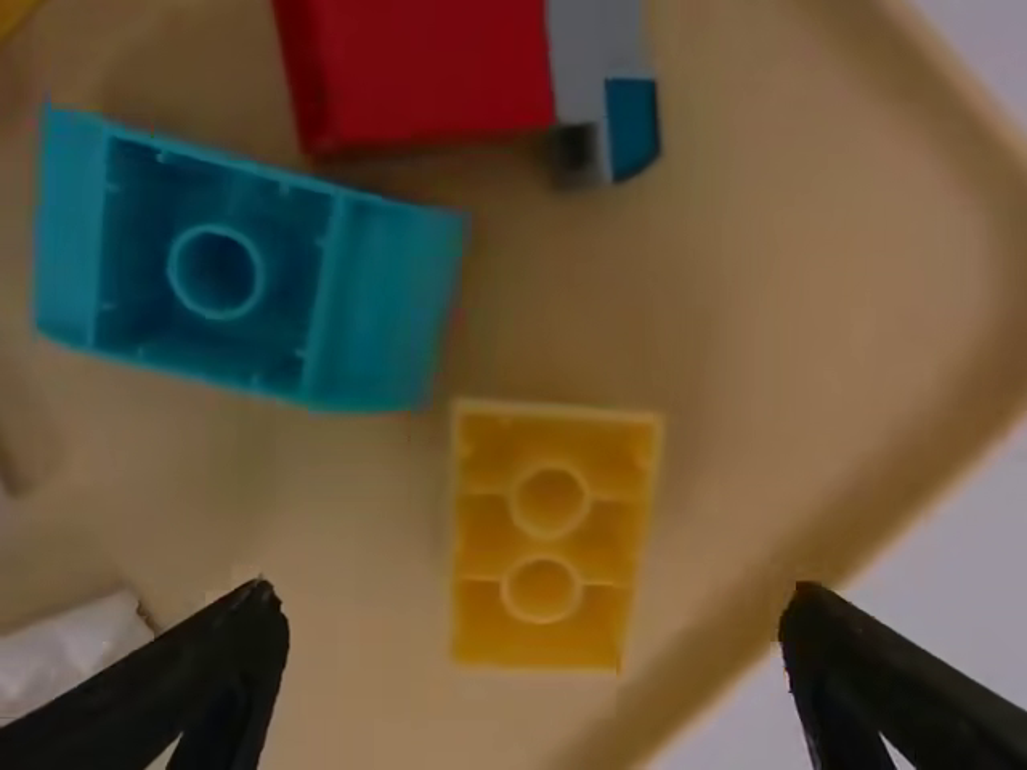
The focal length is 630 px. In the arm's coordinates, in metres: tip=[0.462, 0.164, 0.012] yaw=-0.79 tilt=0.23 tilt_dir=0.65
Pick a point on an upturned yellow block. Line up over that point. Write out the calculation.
Upturned yellow block: pixel (549, 538)
Where the gripper would land: (528, 587)
Offset right in the image: about 0.003 m
Offset up in the image: about 0.009 m
Image right, in the arm's axes = (cos(yaw), sin(yaw)) = (cos(-0.79), sin(-0.79)) = (0.704, -0.710)
Image up, in the arm's axes = (-sin(yaw), cos(yaw)) = (0.710, 0.704)
Move = offset right * image right + offset up * image up = 0.003 * (0.704, -0.710) + 0.009 * (0.710, 0.704) = (0.009, 0.004) m
New position = tip + move = (0.462, 0.164) + (0.009, 0.004) = (0.471, 0.168) m
Length of the move = sqrt(0.009^2 + 0.004^2) = 0.010 m
Lined up already (within 0.02 m)? 0.010 < 0.02, so yes
